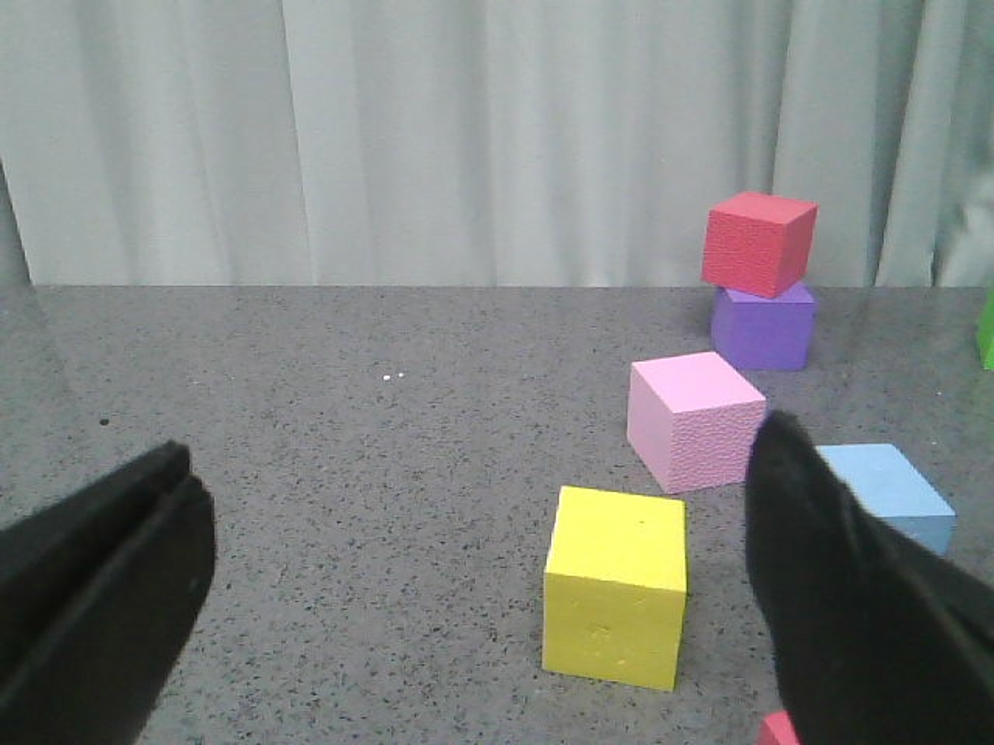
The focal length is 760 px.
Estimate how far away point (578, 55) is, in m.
0.66
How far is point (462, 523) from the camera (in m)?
0.45
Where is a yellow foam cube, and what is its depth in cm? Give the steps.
Location: (615, 565)
Opposite edges: (603, 678), (627, 493)
Size in pixels = √((627 - 603)² + (678 - 493)²) = 187 px
Real size ≈ 8.3 cm
Distance = focal length · real size / size in pixels = 760 · 8.3 / 187 = 33.7 cm
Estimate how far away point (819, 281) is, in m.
0.74
